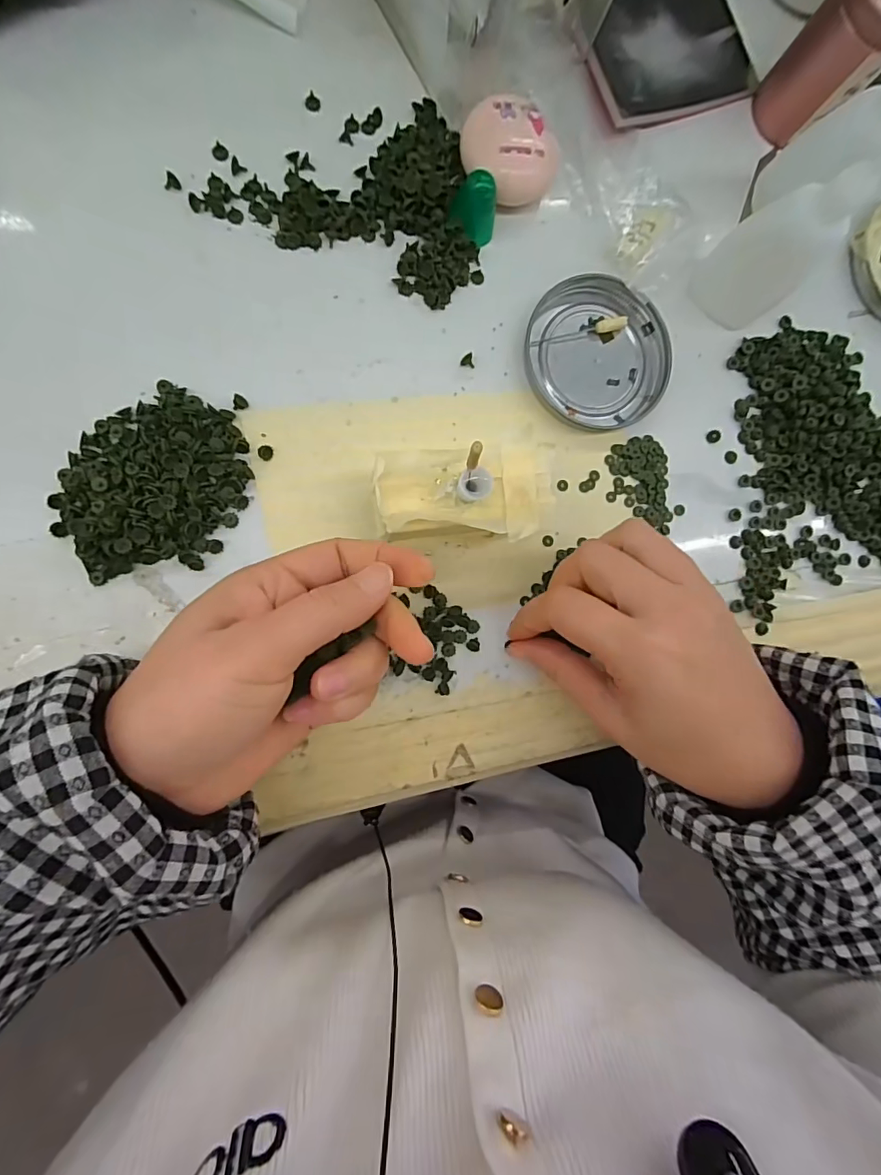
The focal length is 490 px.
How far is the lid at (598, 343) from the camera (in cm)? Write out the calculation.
Edges: (599, 274), (599, 432)
True span ≈ 8.4 cm
Span in pixels = 432 - 274 = 158 px
Depth = focal length · true span / span in pixels = 490 · 8.4 / 158 = 26.1 cm
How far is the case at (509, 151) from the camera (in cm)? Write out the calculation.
Edges: (509, 93), (509, 209)
True span ≈ 5.7 cm
Span in pixels = 209 - 93 = 116 px
Depth = focal length · true span / span in pixels = 490 · 5.7 / 116 = 24.1 cm
